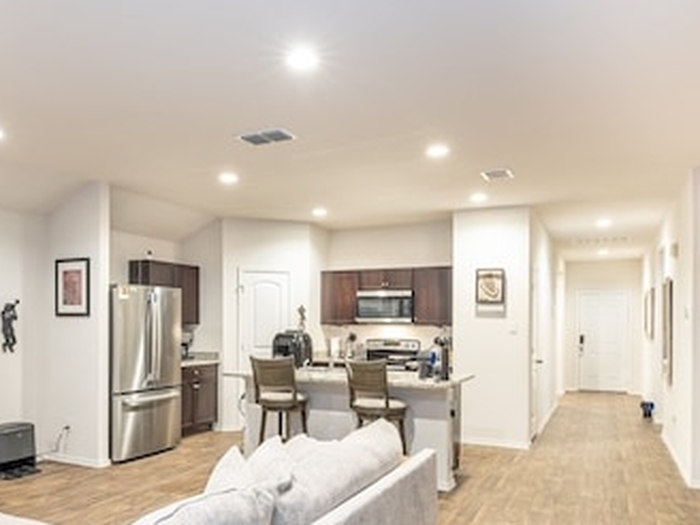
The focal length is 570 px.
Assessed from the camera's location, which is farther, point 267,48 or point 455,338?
point 455,338

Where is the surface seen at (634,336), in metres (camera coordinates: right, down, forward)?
(5.18, 1.40, 10.54)

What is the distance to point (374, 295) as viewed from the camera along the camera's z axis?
23.9 ft

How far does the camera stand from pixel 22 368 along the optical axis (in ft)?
17.6

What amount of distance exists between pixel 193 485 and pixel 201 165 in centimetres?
263

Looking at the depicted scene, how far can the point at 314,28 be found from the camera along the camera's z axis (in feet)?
8.54

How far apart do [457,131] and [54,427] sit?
4568mm

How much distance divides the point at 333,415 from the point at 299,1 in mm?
3384

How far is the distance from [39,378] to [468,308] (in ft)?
15.0

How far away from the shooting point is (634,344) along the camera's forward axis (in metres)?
10.5

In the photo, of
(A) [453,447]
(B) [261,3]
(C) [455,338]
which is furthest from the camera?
(C) [455,338]

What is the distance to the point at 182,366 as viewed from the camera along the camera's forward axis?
632cm

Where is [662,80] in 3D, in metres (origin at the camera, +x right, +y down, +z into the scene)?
(1.60, -0.92, 3.16)

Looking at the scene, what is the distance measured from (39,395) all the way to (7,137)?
270cm

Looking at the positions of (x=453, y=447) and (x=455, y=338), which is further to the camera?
(x=455, y=338)

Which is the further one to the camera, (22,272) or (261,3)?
(22,272)

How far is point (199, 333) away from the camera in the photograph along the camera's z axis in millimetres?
7138

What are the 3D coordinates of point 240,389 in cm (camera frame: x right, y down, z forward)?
(-139, 161, 692)

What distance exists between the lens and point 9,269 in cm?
531

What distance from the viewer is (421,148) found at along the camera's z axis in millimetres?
4301

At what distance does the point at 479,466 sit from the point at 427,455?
3.03 m

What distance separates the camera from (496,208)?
6453mm

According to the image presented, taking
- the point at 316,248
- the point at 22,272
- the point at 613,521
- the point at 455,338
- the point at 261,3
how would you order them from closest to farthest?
the point at 261,3 < the point at 613,521 < the point at 22,272 < the point at 455,338 < the point at 316,248
